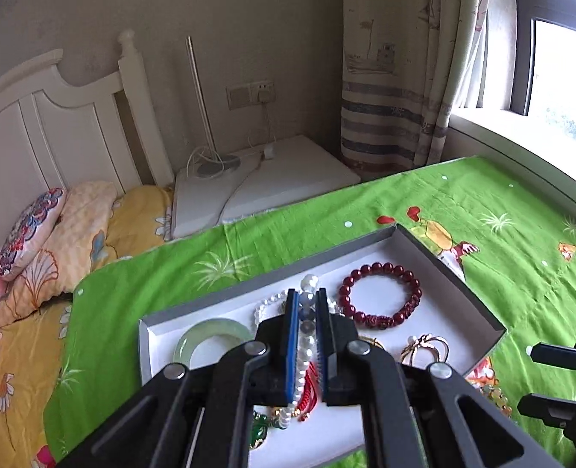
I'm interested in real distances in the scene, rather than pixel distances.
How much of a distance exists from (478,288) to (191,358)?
0.983 feet

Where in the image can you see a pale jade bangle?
(209, 332)

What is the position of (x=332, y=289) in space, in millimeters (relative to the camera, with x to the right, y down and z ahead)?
(44, 55, 254)

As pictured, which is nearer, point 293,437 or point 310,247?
point 293,437

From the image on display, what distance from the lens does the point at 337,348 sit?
8.1 centimetres

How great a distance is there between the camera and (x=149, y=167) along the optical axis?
82.9 centimetres

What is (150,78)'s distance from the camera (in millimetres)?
684

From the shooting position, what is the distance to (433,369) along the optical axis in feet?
0.205

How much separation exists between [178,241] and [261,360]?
1.008ft

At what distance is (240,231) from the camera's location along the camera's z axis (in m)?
0.341

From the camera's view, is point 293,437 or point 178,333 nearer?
point 293,437

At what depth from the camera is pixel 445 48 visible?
1.267ft

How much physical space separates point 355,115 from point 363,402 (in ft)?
2.559

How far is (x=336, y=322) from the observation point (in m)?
0.096

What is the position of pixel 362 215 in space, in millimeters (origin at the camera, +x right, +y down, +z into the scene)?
(99, -25, 343)

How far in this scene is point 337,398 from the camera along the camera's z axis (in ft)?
0.214

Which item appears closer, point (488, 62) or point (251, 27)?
point (488, 62)

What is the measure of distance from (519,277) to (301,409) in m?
0.280

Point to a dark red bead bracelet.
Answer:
(378,296)
